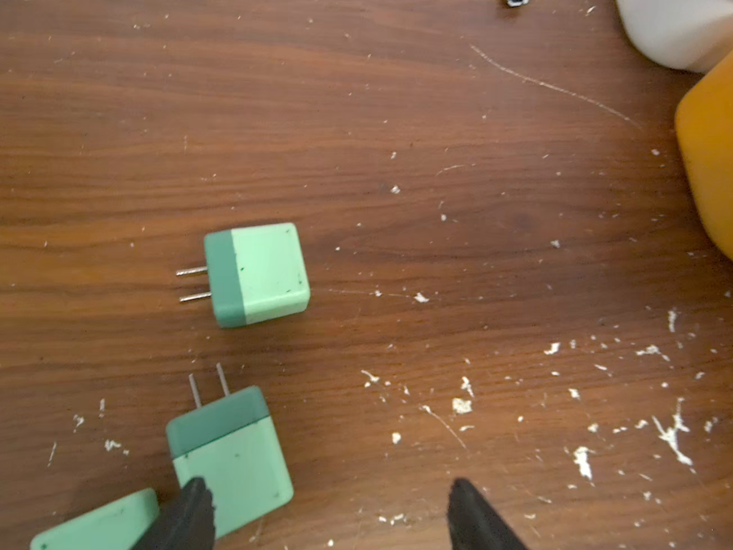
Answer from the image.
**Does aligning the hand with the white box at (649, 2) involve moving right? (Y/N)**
Y

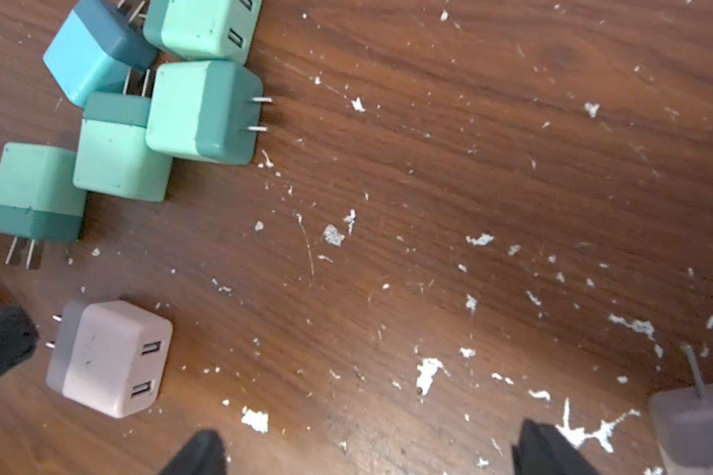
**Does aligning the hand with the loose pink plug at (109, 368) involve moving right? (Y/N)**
N

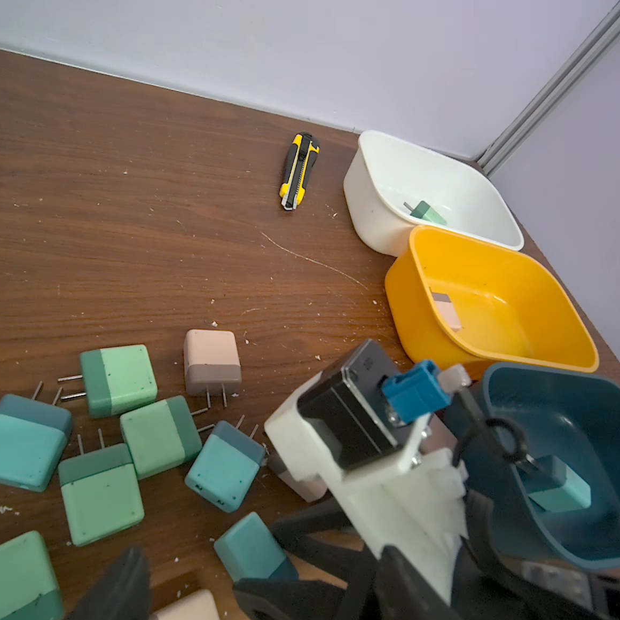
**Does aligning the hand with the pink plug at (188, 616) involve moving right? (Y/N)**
N

